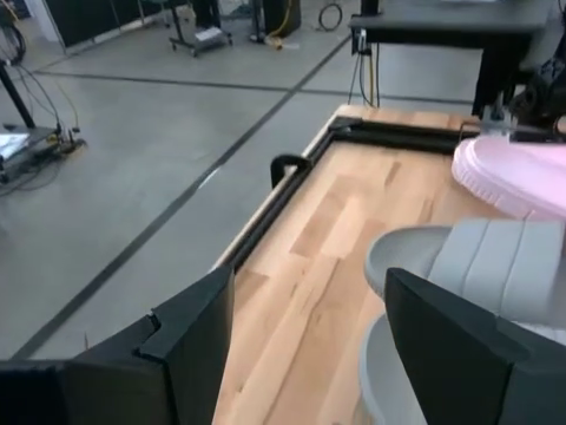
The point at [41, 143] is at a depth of 9.1 ft.
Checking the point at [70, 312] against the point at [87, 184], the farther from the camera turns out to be the point at [87, 184].
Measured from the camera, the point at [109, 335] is 5.1 ft away.
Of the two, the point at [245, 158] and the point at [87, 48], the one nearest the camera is the point at [245, 158].
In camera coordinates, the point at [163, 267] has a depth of 5.9 ft.
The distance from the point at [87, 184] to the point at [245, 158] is 3.4 ft.
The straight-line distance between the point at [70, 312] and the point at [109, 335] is 0.9 ft.
